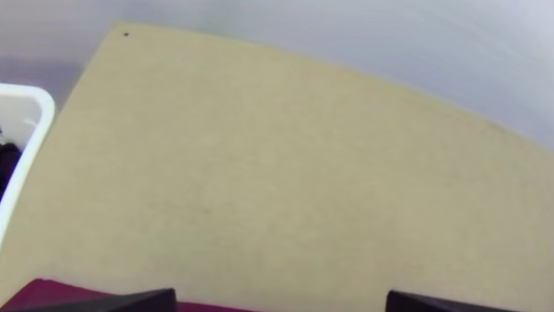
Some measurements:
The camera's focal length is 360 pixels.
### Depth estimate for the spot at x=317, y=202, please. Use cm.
33.3 cm

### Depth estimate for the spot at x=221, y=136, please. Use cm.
35.2 cm

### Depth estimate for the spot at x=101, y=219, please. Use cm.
26.8 cm

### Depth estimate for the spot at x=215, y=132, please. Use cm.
35.3 cm

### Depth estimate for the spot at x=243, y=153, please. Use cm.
34.6 cm

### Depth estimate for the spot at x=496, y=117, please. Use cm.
62.4 cm

